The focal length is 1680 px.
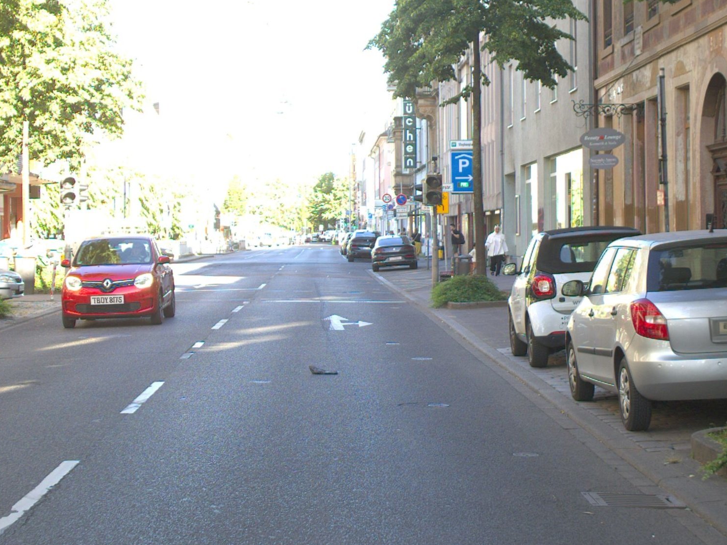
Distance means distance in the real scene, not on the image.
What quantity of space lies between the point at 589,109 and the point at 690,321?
28.7 metres

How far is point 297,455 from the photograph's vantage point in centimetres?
1162

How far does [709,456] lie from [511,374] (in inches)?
279

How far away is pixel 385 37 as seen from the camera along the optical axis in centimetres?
3482

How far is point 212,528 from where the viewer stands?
879cm

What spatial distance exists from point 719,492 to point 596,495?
73 cm

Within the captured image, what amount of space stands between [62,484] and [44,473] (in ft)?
1.40

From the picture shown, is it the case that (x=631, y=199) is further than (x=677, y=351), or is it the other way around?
(x=631, y=199)

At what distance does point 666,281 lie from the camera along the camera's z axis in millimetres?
12579

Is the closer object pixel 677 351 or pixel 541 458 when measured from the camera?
pixel 541 458

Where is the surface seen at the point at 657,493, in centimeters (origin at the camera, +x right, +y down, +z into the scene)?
(178, 133, 1022)

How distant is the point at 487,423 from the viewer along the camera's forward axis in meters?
13.7

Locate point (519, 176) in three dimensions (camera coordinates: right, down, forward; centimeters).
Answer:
(514, -315, 5541)

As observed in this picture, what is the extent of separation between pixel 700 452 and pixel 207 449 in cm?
344

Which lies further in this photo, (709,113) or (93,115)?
(93,115)

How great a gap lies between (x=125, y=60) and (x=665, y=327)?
145 feet

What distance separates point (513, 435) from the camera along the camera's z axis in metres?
13.1

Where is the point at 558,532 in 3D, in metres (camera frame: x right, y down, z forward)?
(1.02, 1.36, 8.86)

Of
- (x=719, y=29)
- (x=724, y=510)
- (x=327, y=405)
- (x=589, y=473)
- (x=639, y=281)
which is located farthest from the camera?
(x=719, y=29)

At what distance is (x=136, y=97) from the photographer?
55218mm

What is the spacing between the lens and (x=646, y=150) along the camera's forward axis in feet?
114

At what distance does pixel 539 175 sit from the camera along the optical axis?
5112cm

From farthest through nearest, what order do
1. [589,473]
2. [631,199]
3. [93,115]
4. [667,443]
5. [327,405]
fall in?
1. [93,115]
2. [631,199]
3. [327,405]
4. [667,443]
5. [589,473]
